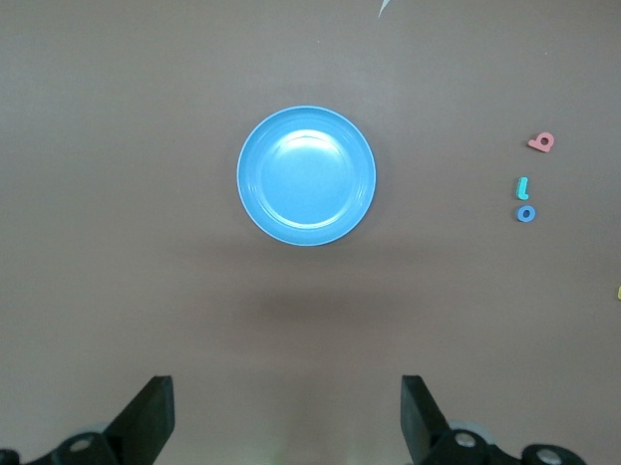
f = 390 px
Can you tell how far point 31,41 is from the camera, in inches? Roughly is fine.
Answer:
22in.
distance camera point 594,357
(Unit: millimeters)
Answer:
597mm.
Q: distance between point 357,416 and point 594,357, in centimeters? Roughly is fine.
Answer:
39cm.
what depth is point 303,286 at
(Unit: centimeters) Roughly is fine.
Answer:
60cm.
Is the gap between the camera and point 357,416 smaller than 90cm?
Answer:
Yes.
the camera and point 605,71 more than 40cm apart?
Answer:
Yes.
